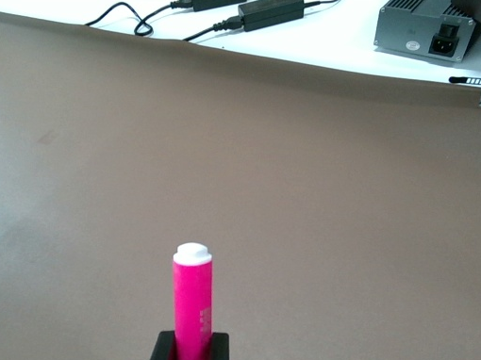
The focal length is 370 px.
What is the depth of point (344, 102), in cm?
46.4
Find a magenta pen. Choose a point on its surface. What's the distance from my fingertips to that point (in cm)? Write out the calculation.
Where the fingertips would meet: pixel (196, 356), depth: about 16.4 cm
Magenta pen: pixel (191, 259), depth: about 14.3 cm
Forward = object depth - fingertip depth = 14.3 - 16.4 = -2.1 cm
Right of the fingertips: about 0.0 cm
Down from the fingertips: about -4.6 cm
Distance = sqrt(forward^2 + right^2 + down^2) = sqrt((-2.1)^2 + 0.0^2 + (-4.6)^2) = 5.1 cm
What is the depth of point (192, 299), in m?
0.143
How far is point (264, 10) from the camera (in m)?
0.618
